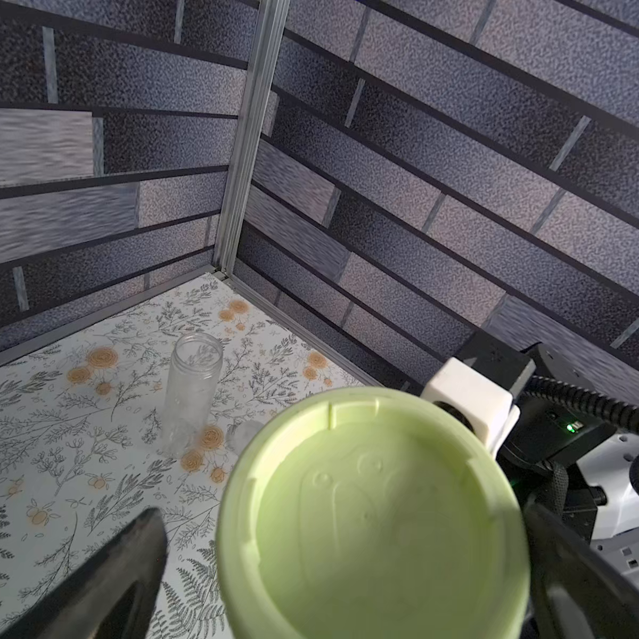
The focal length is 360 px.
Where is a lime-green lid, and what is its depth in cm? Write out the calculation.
Pixel: (369, 535)
Opposite edges: (220, 513), (519, 513)
Apparent size = 519 - 220 = 299 px
Real size: about 7.3 cm
Depth = focal length * real size / apparent size = 360 * 7.3 / 299 = 8.8 cm
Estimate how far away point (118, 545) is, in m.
0.078
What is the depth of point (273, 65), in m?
0.650
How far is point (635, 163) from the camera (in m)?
0.480
